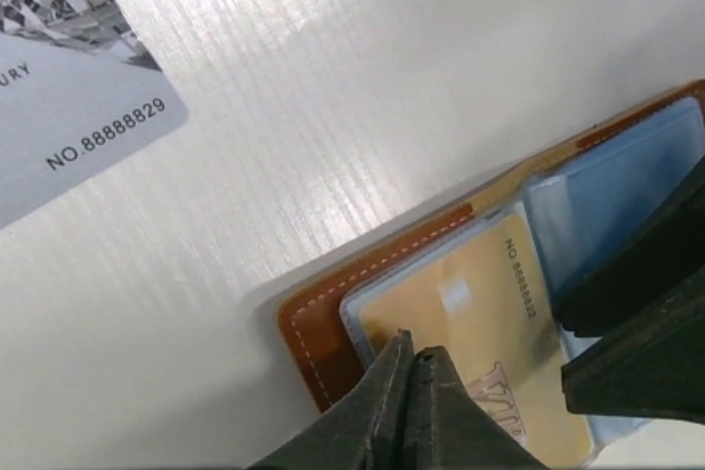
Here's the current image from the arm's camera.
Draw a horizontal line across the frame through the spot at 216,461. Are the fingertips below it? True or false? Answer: False.
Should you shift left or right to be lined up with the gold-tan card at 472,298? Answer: Right for the gold-tan card at 472,298.
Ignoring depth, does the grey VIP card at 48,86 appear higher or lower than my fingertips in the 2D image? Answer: In the 2D image, the grey VIP card at 48,86 appears higher than the fingertips.
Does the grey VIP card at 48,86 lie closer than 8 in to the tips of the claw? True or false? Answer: true
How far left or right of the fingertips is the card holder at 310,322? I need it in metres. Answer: Maybe 0.026 m to the left.
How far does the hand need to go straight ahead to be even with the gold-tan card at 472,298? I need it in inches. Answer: About 0.8 in along the axis.
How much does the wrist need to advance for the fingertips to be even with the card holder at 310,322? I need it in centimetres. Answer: Roughly 0.7 cm.
